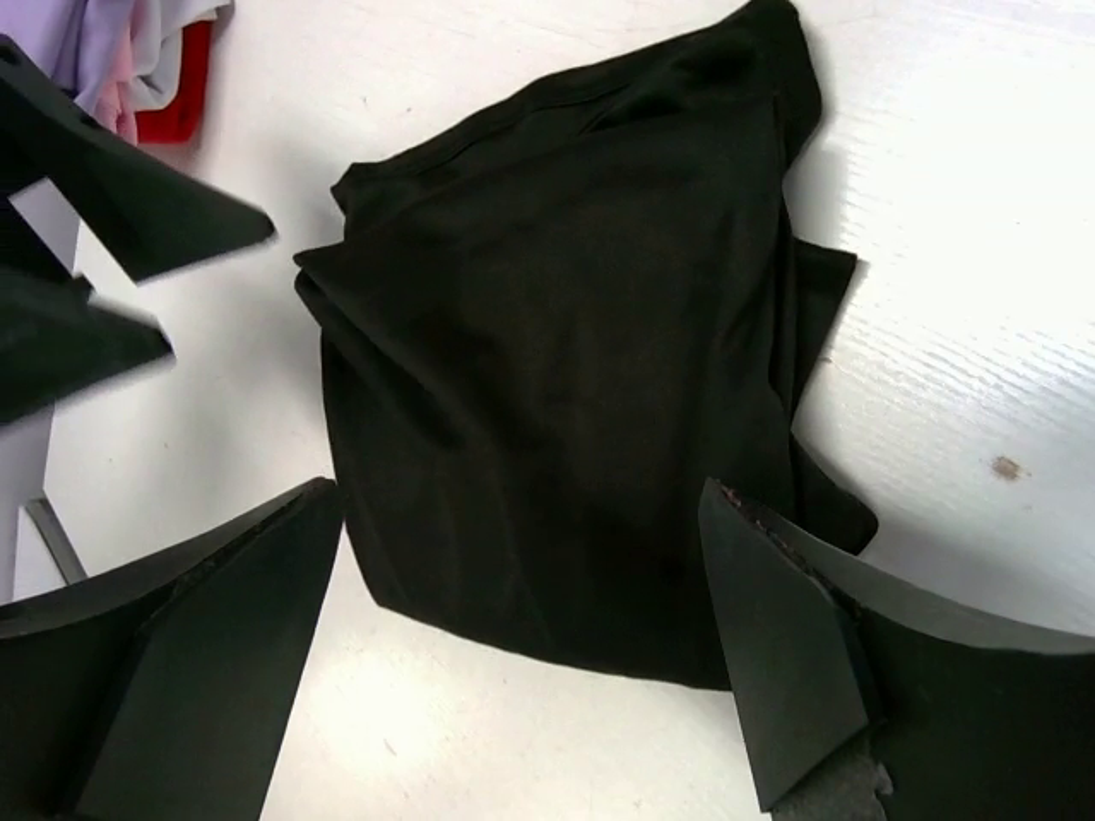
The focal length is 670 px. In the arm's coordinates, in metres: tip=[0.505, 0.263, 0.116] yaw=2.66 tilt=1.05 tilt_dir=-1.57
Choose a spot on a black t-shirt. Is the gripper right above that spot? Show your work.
Black t-shirt: at (565, 394)
Where the gripper would land: (686, 473)
Error right in the image ≈ -0.043 m
Error up in the image ≈ 0.026 m
Image right, in the arm's axes = (cos(yaw), sin(yaw)) = (cos(2.66), sin(2.66)) = (-0.886, 0.463)
Image up, in the arm's axes = (-sin(yaw), cos(yaw)) = (-0.463, -0.886)
Move = error right × image right + error up × image up = -0.043 × (-0.886, 0.463) + 0.026 × (-0.463, -0.886) = (0.026, -0.043) m
Goal = tip + move = (0.505, 0.263) + (0.026, -0.043) = (0.531, 0.220) m
Distance to move = √(0.026² + (-0.043)²) = 0.050 m
Lined up (within 0.02 m)? 0.050 ≥ 0.02, so no
